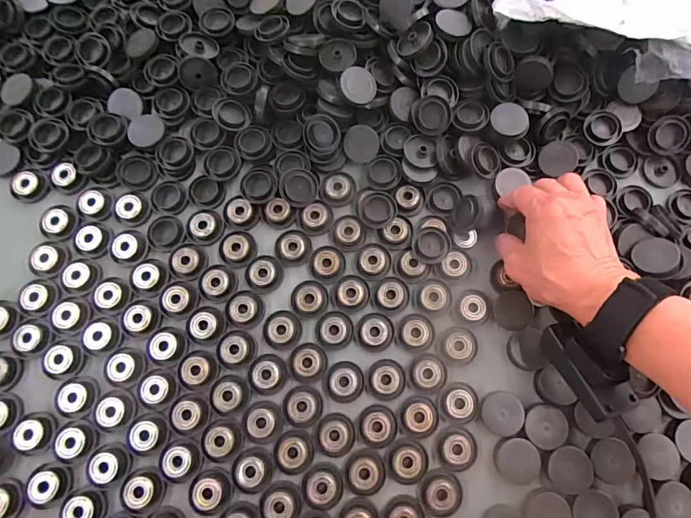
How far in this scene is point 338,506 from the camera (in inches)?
12.51

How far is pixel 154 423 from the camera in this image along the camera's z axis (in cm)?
34.3

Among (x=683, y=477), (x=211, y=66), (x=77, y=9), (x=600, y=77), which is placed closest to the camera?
(x=683, y=477)

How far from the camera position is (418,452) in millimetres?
316

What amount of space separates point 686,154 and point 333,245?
336 millimetres

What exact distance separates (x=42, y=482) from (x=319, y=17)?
444mm

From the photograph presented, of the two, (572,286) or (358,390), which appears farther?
(358,390)

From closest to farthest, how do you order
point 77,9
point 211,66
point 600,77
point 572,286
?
point 572,286, point 600,77, point 211,66, point 77,9

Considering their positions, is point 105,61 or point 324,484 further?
point 105,61

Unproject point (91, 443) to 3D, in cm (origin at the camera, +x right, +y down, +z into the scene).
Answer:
(-19.7, 14.5, 34.6)

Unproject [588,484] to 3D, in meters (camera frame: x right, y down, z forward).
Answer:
(0.182, 0.170, 0.290)

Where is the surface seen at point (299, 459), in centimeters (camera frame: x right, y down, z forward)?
(-3.3, 15.6, 32.3)

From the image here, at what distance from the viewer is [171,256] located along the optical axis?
380 millimetres

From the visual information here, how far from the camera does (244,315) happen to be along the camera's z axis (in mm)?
357

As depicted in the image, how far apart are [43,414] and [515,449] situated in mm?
375

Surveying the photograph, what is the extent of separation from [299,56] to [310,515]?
385 mm

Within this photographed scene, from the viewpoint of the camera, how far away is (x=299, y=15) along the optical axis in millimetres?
395

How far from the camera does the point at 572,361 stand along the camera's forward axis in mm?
268

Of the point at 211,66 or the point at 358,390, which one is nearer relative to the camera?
the point at 358,390

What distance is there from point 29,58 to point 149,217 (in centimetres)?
20.9

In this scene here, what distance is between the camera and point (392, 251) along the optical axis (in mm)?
361

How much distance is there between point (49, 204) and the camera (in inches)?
16.01

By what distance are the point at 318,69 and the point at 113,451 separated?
365 millimetres
